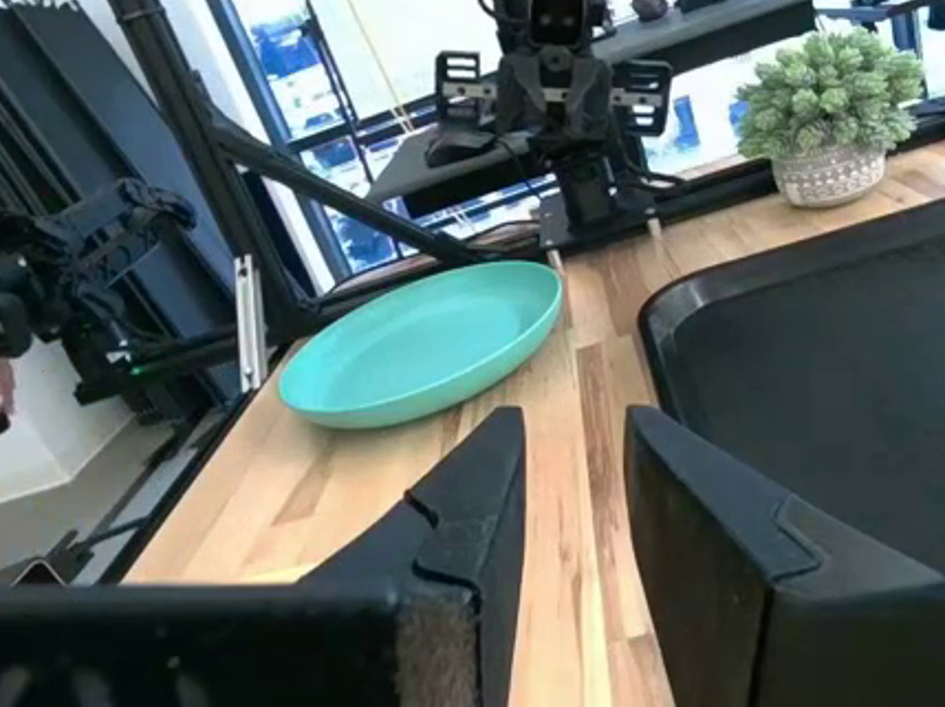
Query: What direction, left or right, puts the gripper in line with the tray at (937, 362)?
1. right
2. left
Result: 1
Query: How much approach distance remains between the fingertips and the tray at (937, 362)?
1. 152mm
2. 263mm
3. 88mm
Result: 2
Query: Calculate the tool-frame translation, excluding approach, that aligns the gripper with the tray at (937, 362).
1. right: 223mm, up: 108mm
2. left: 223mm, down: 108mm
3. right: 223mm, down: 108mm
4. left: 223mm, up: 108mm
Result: 3
